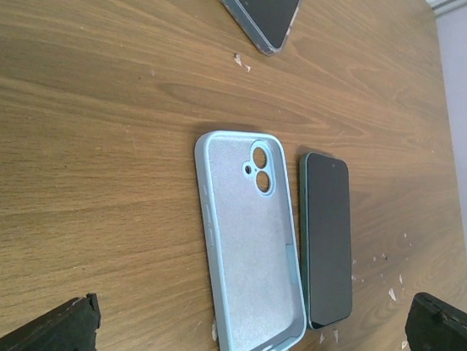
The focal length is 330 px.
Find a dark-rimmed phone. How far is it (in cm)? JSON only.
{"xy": [323, 176], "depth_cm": 29.1}
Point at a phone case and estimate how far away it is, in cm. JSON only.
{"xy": [247, 221], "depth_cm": 22.4}
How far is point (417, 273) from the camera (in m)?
0.469
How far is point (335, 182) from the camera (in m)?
0.304
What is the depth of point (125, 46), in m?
0.177
